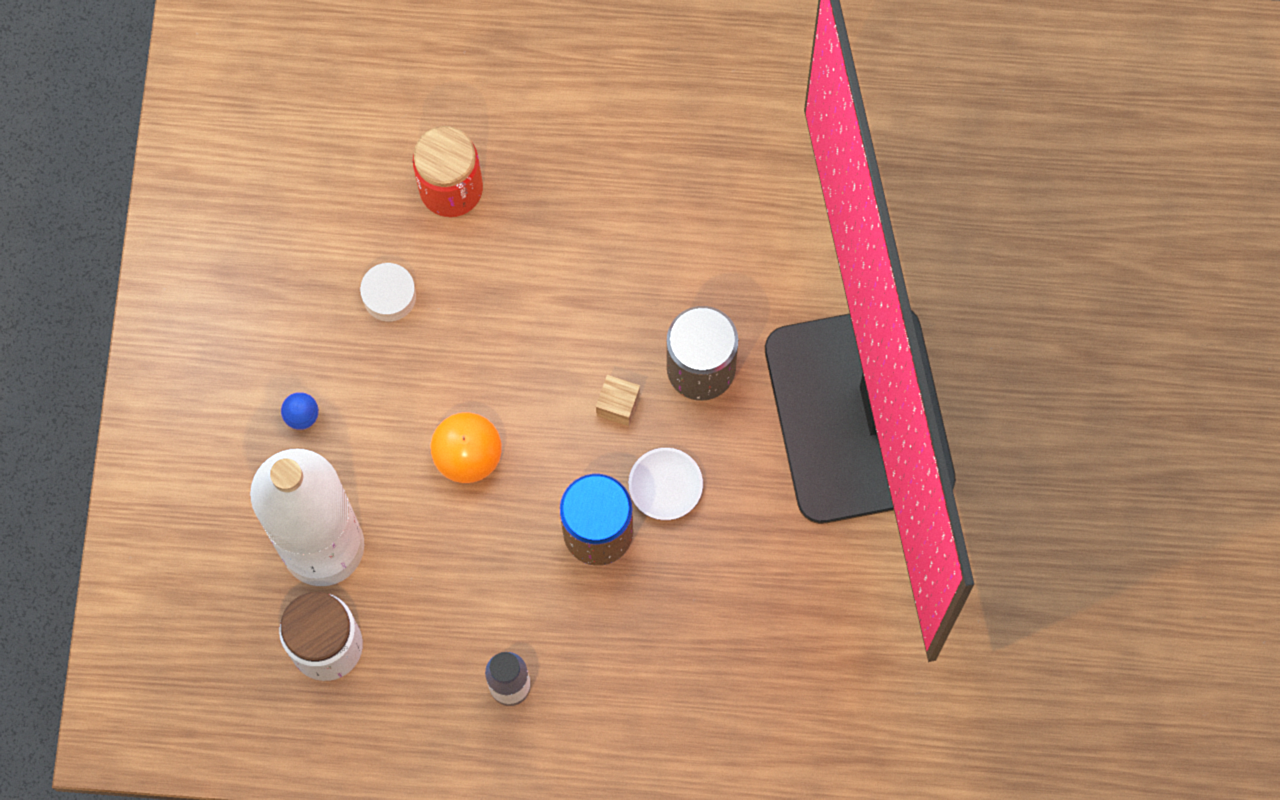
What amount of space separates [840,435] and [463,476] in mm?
401

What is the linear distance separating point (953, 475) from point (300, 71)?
84.3 centimetres

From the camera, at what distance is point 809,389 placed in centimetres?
307.8

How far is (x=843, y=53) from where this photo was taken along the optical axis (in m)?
2.65

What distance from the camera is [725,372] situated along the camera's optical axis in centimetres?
300.9

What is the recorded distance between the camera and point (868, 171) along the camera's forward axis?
2625 millimetres

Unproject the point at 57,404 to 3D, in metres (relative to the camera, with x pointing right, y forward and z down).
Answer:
(-0.807, 4.014, 0.006)

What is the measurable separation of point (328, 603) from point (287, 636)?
0.05 m

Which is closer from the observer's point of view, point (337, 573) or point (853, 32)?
point (337, 573)

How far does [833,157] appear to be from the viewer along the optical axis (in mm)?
2852

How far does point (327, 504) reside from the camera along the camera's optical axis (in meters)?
2.81

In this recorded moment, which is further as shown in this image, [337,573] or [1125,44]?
[1125,44]

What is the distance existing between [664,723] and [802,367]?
0.41m

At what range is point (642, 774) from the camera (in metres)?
2.98

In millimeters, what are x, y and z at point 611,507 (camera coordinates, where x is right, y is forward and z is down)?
(-29, 2943, 109)

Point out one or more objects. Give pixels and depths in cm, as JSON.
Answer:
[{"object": "jar", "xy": [321, 636], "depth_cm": 290.9}, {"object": "ball", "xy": [299, 410], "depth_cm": 304.6}]

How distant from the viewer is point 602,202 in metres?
3.15
